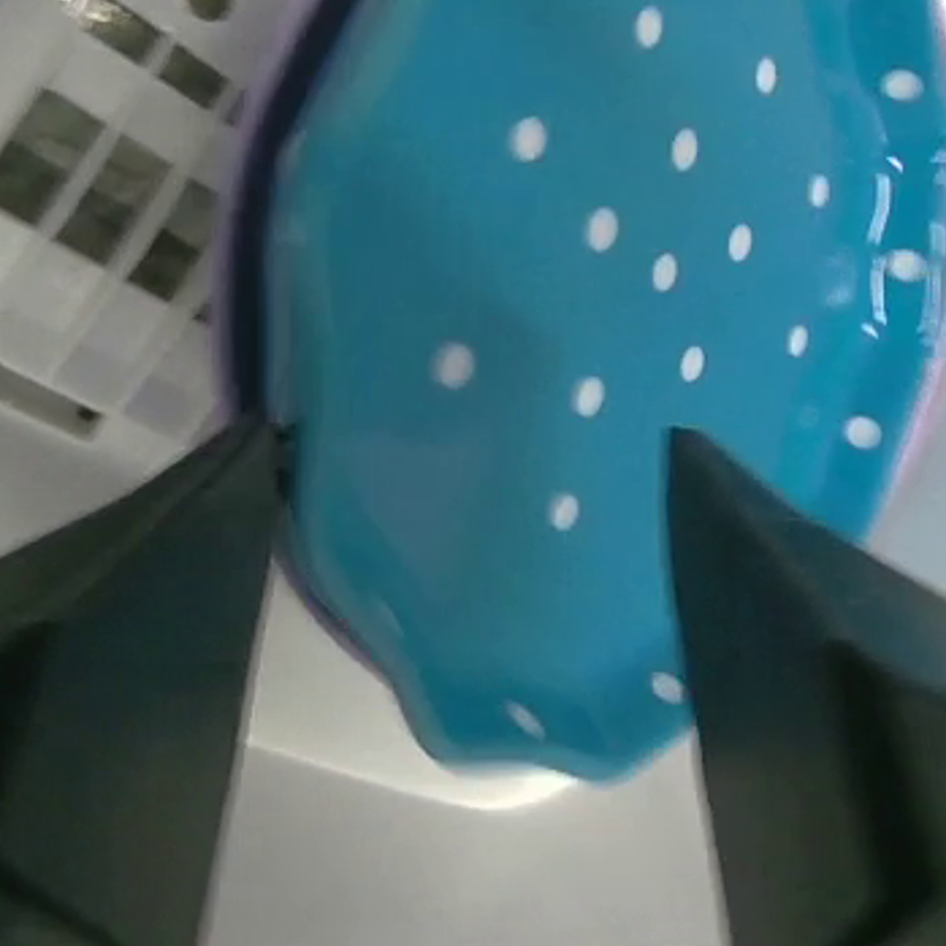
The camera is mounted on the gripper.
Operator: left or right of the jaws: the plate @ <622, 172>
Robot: right
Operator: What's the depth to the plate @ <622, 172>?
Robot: roughly 21.0 cm
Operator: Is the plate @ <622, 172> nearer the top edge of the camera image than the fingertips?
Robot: yes
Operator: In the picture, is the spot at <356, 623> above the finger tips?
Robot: no
